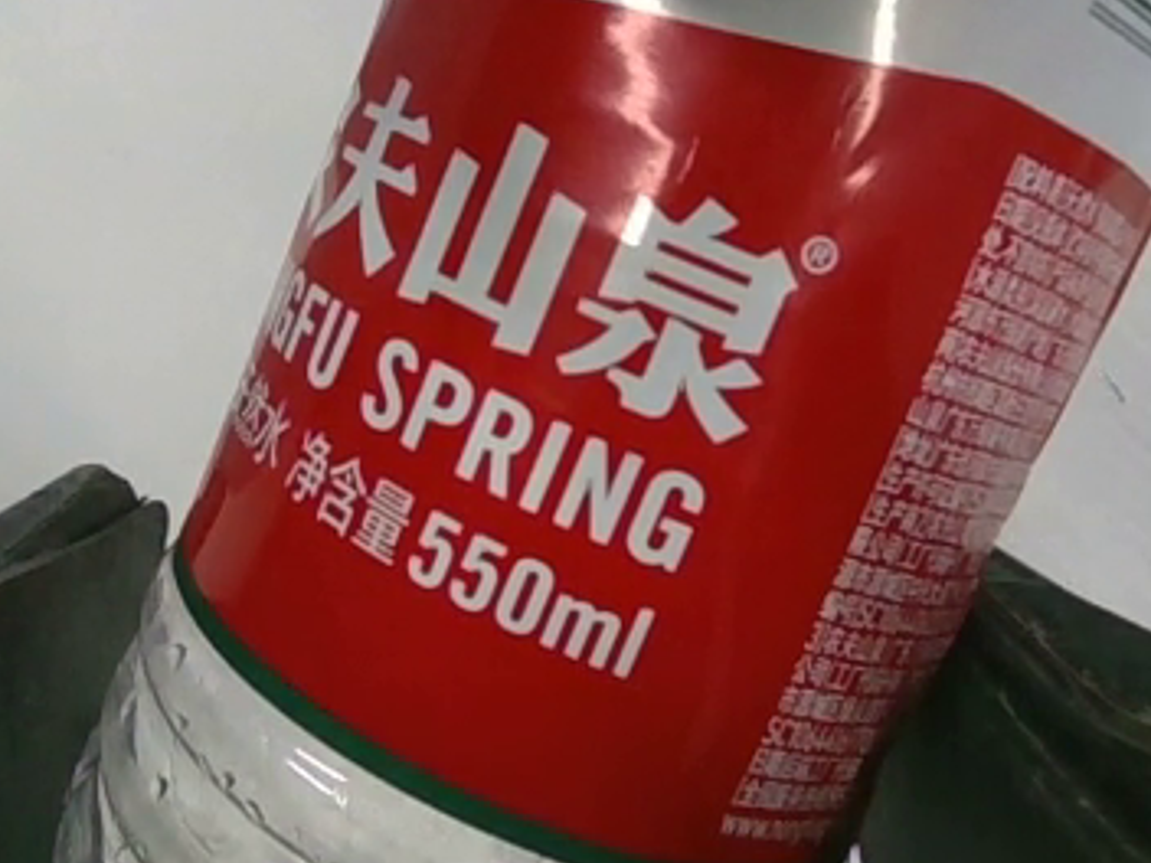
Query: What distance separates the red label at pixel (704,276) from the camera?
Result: 8.4cm
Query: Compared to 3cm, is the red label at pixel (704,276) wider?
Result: Yes
